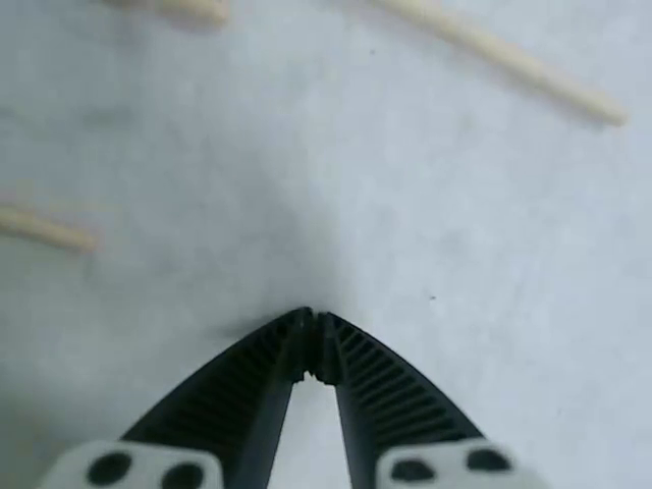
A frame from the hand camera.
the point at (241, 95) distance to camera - 12.8 centimeters.
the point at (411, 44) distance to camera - 13.2 centimeters.
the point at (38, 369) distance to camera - 13.9 centimeters.
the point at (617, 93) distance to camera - 14.8 centimeters.
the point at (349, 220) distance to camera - 14.3 centimeters.
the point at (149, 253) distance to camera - 13.4 centimeters.
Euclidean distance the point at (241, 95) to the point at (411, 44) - 5.0 centimeters.
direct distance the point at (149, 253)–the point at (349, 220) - 6.0 centimeters.
